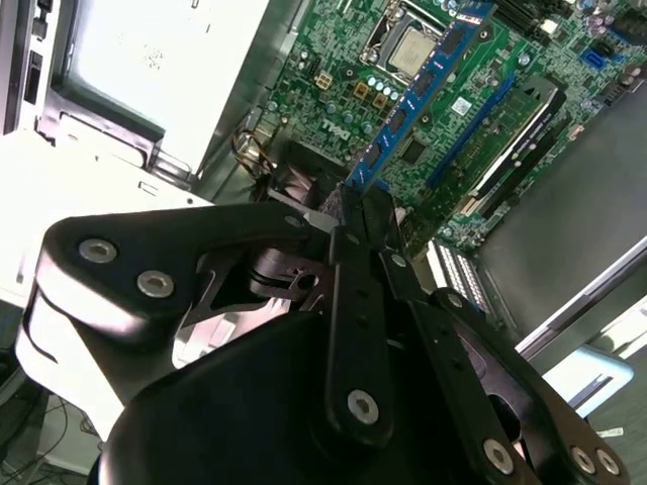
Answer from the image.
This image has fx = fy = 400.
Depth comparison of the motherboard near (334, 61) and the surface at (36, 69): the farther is the motherboard near (334, 61).
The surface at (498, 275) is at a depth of 14.1 inches.
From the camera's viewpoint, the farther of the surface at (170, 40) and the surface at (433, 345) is the surface at (170, 40).
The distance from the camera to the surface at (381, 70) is 12.6 inches.
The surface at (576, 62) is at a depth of 12.1 inches.
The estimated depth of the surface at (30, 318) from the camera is 3.0 inches.
